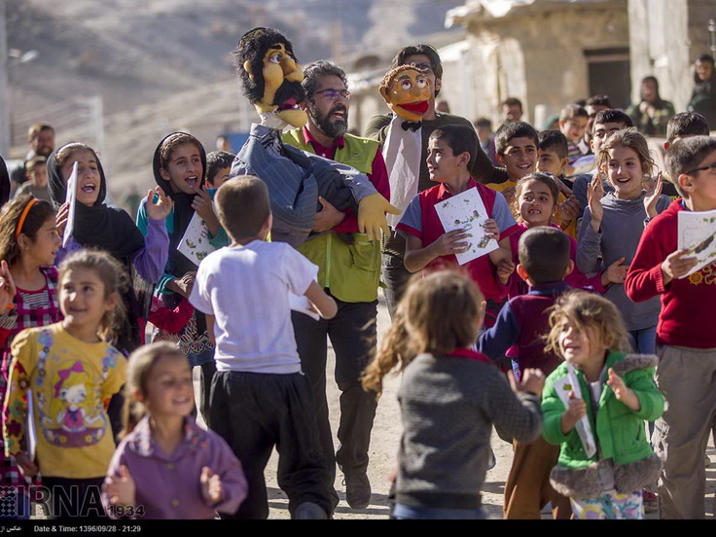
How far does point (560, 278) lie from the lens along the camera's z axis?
16.3 ft

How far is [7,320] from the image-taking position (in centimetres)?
488

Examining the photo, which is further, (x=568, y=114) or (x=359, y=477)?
(x=568, y=114)

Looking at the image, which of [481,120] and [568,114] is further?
[481,120]

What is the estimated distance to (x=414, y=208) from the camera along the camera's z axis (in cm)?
591

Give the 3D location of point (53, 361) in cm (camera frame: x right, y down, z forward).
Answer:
(-120, 37, 442)

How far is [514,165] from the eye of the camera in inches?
269

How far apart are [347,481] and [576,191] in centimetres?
216

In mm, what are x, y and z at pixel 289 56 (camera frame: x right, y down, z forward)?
(-351, -1082, 5744)

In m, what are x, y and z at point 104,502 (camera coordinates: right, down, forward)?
(-0.90, 0.83, 3.99)

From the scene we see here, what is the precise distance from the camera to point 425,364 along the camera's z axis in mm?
4076

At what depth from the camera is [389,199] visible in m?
6.29

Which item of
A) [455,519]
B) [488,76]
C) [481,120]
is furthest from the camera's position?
[488,76]

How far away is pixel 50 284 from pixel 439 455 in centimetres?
210

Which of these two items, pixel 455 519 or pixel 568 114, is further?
pixel 568 114

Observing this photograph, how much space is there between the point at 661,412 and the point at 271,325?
1.59 meters

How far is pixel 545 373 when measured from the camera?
4975 millimetres

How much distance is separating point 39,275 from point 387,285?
212cm

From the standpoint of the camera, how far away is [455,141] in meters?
5.87

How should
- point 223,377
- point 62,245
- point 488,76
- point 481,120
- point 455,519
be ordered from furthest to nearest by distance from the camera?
point 488,76, point 481,120, point 62,245, point 223,377, point 455,519

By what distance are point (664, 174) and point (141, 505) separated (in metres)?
4.64

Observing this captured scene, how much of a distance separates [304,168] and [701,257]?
78.8 inches

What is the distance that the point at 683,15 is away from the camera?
16726 mm
